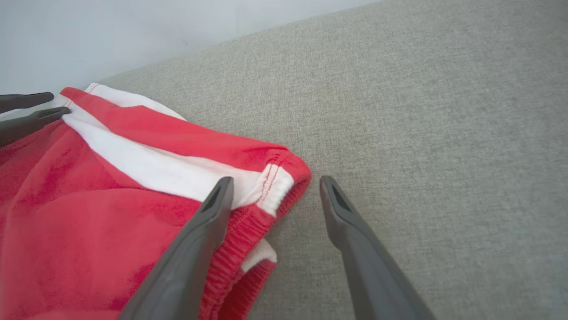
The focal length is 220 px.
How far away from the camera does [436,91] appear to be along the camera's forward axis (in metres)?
0.12

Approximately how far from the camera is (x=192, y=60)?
0.700ft

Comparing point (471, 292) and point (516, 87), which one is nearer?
point (471, 292)

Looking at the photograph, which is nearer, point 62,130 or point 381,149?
point 381,149

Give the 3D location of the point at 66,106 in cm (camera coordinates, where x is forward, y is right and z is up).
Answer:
(20.8, -21.5, 5.3)

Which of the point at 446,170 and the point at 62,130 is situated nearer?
the point at 446,170

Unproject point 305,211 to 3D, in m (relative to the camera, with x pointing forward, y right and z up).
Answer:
(0.110, 0.012, -0.027)

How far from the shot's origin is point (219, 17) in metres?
0.32

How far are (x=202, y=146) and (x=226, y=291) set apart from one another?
77 mm

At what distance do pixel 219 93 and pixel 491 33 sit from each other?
191 mm

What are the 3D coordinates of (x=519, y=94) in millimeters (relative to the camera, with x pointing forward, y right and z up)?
(109, 127, 35)

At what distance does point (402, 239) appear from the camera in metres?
0.10

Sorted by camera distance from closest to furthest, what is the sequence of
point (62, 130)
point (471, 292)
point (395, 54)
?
point (471, 292), point (395, 54), point (62, 130)

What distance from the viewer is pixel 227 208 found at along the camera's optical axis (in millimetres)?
89

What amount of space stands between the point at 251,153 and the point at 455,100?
0.378 feet

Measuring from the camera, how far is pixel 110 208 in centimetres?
11.5

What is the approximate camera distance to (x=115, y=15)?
32.1 centimetres

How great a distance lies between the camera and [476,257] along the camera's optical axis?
85mm

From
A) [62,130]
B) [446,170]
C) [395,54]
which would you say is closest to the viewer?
[446,170]

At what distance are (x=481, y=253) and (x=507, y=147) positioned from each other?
0.05m

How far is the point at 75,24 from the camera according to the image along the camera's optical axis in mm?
330

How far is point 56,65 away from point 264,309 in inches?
23.10

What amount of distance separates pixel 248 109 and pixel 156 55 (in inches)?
13.45
